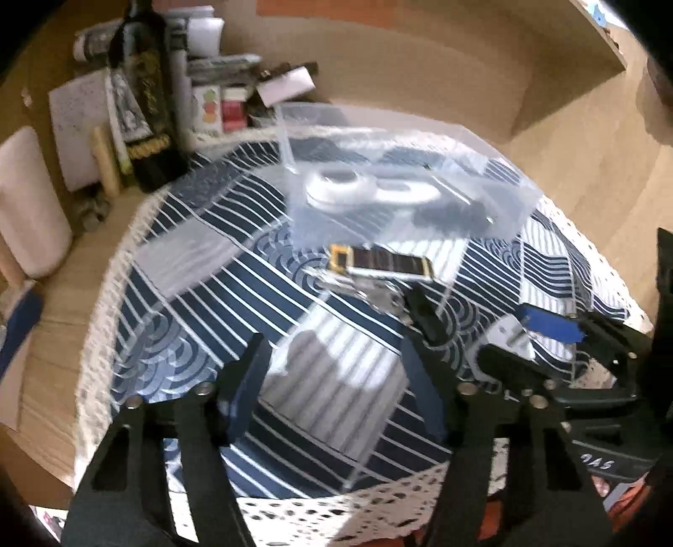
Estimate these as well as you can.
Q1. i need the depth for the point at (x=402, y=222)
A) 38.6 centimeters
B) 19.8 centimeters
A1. B

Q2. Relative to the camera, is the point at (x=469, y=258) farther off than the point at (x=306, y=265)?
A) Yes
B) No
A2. A

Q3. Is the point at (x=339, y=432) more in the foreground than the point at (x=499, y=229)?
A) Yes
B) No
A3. A

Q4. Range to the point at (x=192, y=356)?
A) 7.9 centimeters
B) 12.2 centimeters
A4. B

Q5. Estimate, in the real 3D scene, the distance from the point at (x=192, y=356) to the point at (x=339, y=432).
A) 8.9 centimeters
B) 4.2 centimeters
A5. A

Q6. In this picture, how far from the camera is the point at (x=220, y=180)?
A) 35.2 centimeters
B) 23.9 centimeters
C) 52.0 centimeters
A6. B

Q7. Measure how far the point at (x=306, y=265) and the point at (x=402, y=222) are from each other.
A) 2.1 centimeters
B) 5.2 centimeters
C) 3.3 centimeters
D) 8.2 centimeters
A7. D

